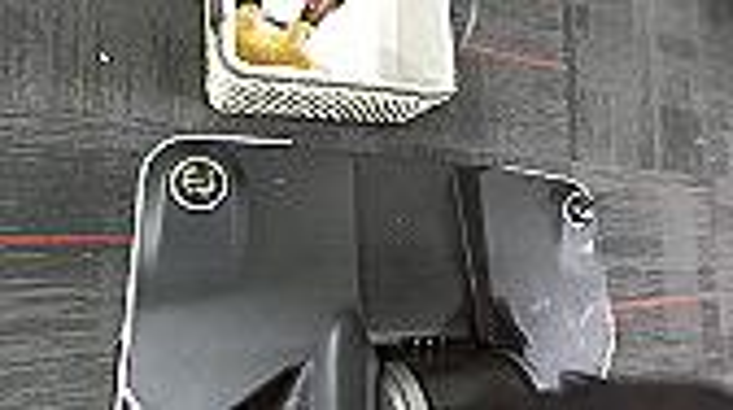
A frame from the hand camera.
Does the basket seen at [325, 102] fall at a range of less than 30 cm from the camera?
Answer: No.
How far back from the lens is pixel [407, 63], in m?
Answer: 0.764 m.
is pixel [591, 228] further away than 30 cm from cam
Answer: Yes.
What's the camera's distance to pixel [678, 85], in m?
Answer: 1.215 m.
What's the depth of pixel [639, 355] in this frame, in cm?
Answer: 105.7 cm.
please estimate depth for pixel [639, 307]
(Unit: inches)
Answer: 42.2 in.
